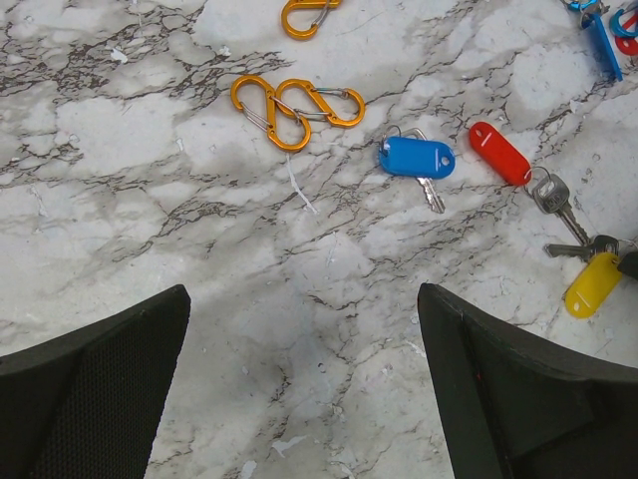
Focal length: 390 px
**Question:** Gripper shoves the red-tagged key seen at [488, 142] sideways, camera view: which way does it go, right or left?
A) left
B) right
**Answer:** B)

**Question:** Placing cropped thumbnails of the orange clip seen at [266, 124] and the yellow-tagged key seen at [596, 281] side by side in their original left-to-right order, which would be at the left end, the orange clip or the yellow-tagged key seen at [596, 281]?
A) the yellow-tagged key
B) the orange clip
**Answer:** B)

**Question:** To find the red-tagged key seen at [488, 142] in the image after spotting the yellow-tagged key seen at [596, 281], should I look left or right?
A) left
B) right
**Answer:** A)

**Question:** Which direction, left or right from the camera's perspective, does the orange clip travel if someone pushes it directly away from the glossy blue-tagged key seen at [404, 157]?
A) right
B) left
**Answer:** B)

